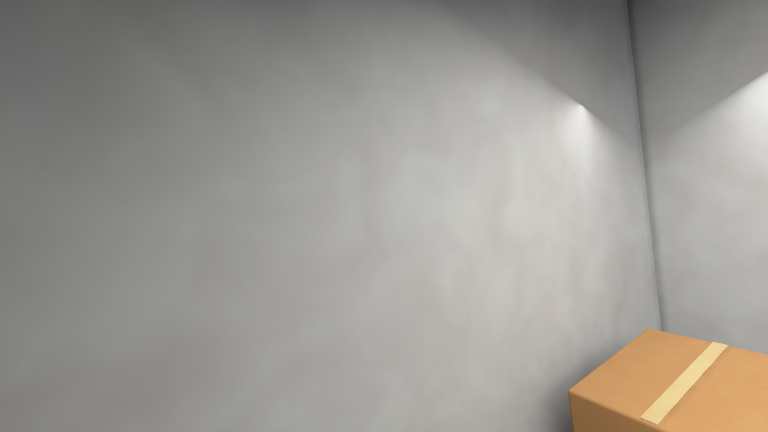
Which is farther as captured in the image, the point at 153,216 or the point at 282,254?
the point at 282,254

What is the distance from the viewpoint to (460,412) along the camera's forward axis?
4.605 ft

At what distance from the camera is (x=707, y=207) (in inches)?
79.59

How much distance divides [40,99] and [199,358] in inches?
27.50

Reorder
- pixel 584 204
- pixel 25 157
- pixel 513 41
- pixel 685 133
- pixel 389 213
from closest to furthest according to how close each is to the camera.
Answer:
1. pixel 25 157
2. pixel 389 213
3. pixel 513 41
4. pixel 584 204
5. pixel 685 133

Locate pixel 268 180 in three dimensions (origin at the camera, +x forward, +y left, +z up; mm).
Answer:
(1028, 334, 103)

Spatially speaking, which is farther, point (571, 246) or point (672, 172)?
point (672, 172)

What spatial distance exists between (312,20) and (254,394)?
3.688 ft

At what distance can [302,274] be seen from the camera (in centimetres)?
107.6

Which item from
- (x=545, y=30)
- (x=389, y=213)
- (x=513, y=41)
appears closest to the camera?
(x=389, y=213)

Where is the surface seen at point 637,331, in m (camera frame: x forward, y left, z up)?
(2.168, -1.548, -0.705)

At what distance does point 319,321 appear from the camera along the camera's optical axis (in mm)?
1103

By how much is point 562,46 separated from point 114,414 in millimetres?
2248

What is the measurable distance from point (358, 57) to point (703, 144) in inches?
80.20

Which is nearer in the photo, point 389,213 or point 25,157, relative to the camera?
point 25,157

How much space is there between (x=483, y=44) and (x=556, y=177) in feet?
2.408

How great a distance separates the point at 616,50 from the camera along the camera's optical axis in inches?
82.01

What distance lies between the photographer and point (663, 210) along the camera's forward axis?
220.2 centimetres

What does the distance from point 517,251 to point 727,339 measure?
156.7 centimetres

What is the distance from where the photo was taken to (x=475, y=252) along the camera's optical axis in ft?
4.786

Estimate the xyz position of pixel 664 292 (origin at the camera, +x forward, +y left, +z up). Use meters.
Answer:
(2.282, -1.802, -0.491)

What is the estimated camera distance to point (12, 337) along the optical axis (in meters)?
0.747

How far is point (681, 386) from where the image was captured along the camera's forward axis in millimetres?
1297
